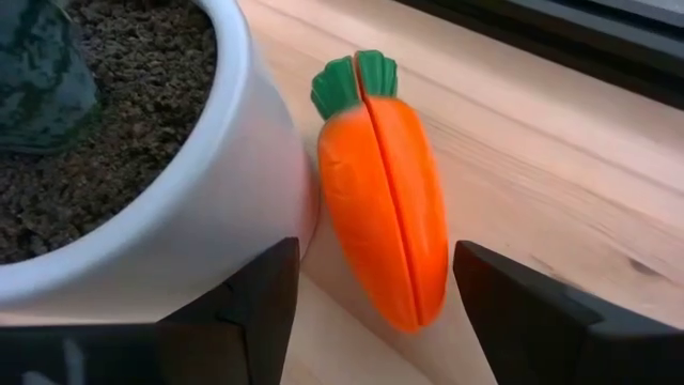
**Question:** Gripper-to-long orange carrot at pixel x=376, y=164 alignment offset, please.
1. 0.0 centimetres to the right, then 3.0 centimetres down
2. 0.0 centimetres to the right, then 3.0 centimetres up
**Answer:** 2.

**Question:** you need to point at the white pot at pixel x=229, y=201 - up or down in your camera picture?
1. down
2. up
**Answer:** 2.

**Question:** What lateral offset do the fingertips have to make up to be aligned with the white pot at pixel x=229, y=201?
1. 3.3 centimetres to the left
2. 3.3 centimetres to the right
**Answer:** 1.

